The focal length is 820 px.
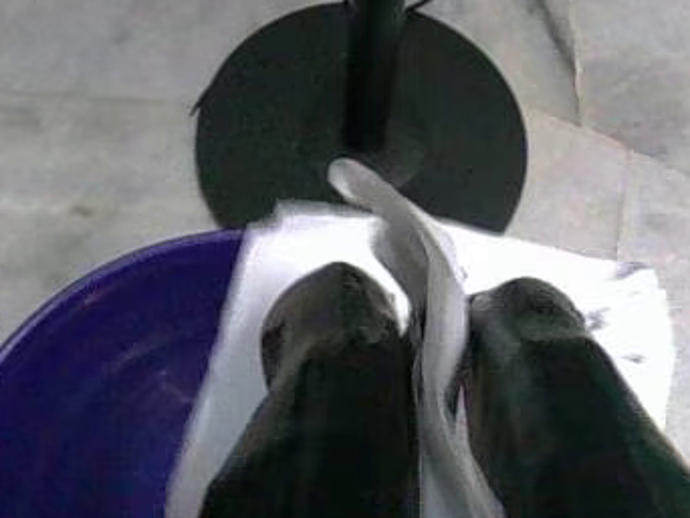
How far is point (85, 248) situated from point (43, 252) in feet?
0.112

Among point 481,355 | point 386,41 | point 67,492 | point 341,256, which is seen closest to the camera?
point 481,355

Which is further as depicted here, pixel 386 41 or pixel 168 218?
pixel 168 218

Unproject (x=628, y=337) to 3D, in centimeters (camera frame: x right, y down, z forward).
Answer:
(4.3, 1.2, 12.1)

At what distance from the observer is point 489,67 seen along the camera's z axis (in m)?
0.727

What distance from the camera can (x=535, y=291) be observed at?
0.286ft

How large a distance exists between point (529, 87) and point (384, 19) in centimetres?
24.6

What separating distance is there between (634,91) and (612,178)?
0.094 metres

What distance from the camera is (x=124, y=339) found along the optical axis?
1.390ft

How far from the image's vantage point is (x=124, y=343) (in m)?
0.428

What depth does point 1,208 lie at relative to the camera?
684 mm

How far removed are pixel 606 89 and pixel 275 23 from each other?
0.309 meters

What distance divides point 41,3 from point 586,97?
1.661 feet

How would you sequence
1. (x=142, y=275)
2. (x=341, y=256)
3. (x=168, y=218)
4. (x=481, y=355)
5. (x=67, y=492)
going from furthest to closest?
(x=168, y=218)
(x=67, y=492)
(x=142, y=275)
(x=341, y=256)
(x=481, y=355)

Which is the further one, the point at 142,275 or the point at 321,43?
the point at 321,43

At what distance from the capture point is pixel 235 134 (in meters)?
0.699

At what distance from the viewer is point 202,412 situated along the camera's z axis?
0.099 m

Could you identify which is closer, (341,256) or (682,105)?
(341,256)

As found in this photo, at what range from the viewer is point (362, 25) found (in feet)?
1.811

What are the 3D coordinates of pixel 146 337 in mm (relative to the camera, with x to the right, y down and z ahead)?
(-106, 42, 437)

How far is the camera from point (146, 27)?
745mm

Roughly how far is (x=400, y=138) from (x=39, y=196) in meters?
0.309

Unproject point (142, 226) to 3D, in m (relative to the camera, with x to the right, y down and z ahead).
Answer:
(-0.169, -0.027, 0.684)
